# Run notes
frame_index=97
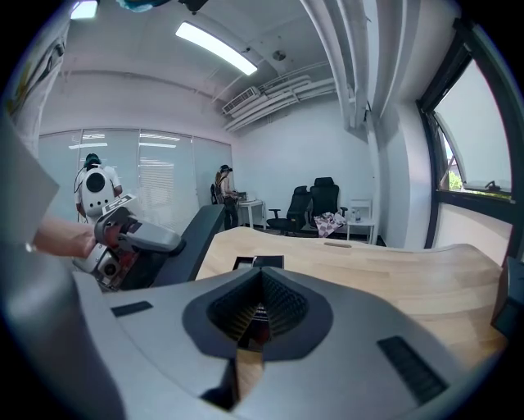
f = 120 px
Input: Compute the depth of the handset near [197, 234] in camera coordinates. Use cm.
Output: Roughly 15 centimetres.
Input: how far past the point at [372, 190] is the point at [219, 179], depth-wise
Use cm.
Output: Roughly 79 centimetres.
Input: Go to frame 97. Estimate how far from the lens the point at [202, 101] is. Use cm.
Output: Roughly 239 centimetres.
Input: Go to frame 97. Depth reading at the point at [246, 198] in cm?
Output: Roughly 294 centimetres.
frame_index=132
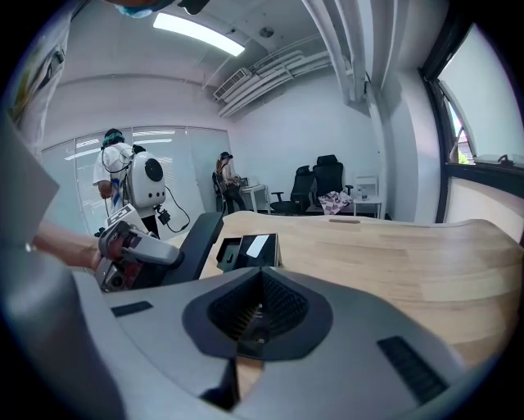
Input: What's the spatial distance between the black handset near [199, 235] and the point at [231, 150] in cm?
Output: Roughly 361 centimetres.
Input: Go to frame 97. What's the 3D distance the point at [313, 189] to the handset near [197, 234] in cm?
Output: Roughly 233 centimetres.
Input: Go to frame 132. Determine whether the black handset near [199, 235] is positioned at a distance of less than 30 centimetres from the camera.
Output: Yes.
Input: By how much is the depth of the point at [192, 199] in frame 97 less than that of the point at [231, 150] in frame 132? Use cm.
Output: 78 centimetres.
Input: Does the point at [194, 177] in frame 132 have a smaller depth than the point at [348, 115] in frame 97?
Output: No.
